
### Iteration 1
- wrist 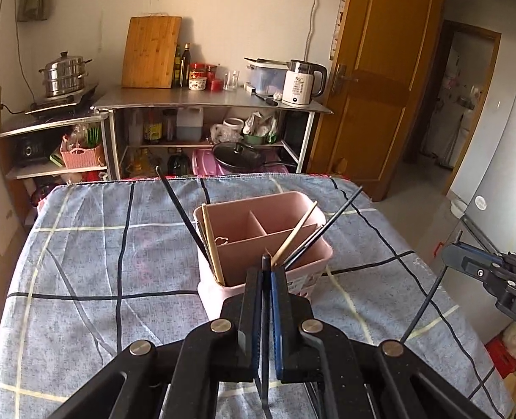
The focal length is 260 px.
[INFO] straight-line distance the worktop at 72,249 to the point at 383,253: 57.8cm

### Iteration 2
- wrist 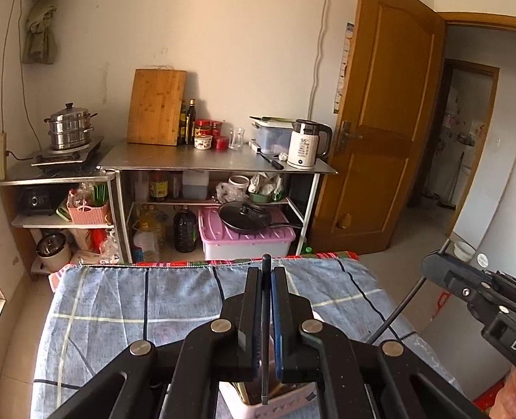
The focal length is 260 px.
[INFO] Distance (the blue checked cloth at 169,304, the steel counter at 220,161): 90.8cm
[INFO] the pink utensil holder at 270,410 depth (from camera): 28.8cm
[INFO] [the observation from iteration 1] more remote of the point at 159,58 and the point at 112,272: the point at 159,58
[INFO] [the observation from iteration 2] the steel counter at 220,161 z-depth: 127.8cm
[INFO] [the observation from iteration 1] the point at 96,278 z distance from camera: 33.1cm
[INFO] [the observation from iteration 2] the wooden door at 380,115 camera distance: 136.8cm
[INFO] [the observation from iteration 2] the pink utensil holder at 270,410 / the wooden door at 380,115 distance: 155.5cm
